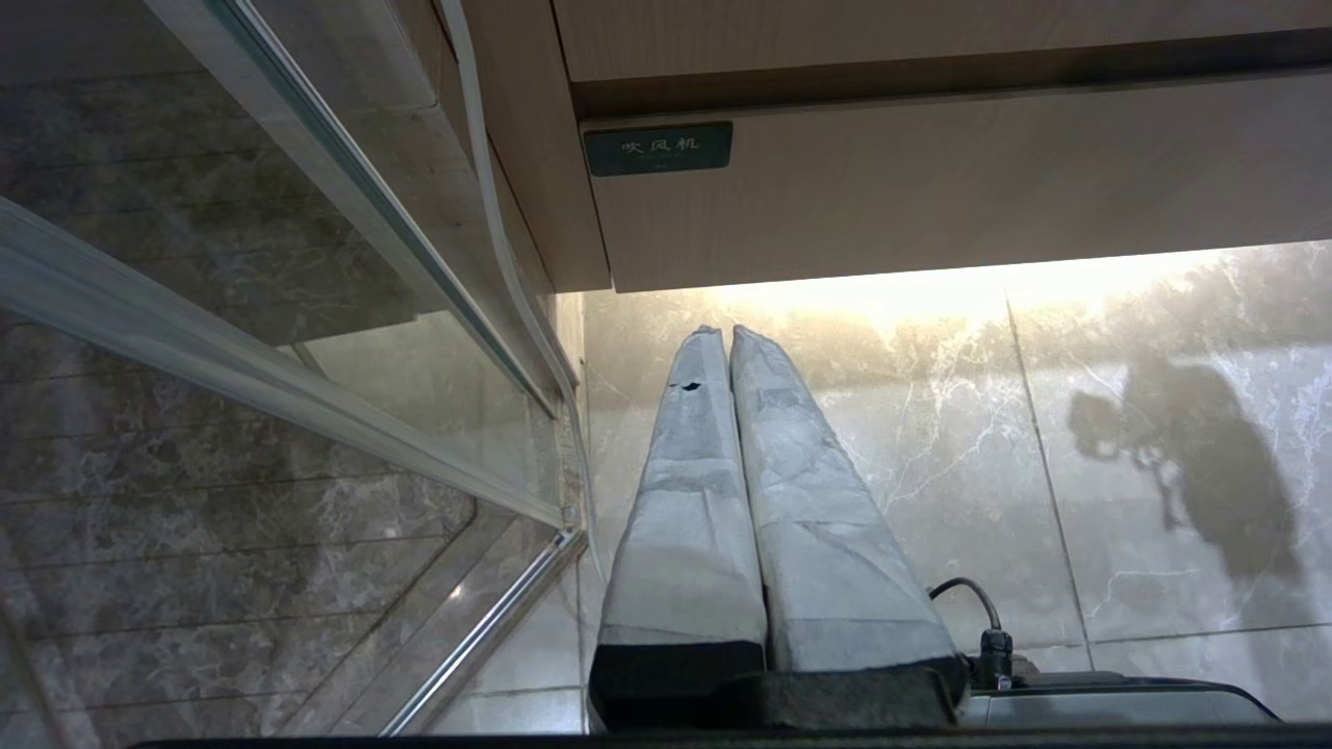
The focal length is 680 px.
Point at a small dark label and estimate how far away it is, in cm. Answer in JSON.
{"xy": [658, 149], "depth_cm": 47.1}
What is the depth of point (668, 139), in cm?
46.1
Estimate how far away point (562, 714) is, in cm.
80.0
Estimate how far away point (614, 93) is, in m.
0.42
